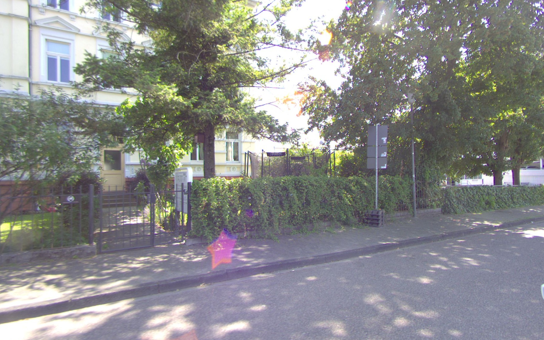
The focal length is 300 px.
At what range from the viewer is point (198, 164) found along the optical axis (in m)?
18.6

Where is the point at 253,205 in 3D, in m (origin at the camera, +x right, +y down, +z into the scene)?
(-0.45, 0.83, 7.24)

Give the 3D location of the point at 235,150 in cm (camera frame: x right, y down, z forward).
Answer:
(-259, -130, 2068)

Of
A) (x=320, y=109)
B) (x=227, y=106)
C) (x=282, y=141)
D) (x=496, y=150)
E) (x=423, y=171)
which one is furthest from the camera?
(x=496, y=150)

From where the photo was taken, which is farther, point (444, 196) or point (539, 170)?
point (539, 170)

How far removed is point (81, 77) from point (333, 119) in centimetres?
954

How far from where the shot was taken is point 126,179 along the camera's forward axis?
16260 mm

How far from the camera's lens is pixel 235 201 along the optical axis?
6750mm

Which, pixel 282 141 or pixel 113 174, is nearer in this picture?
pixel 282 141

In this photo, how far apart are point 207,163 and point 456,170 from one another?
48.8ft

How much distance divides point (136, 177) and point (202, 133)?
8.79 m

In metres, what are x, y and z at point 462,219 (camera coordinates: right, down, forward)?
(6.34, 1.58, 9.90)

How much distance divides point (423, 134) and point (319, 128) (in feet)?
17.7

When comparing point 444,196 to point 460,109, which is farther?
point 444,196

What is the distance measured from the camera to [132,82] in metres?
5.90

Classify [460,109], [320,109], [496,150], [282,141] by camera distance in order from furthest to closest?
1. [496,150]
2. [320,109]
3. [460,109]
4. [282,141]

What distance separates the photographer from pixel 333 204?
862 cm

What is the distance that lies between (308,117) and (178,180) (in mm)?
8769

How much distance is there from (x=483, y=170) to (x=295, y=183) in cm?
1361

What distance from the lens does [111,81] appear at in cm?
566

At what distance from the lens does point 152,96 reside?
5807mm

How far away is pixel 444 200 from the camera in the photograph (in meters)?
11.8

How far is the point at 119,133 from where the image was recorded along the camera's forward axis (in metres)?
8.58
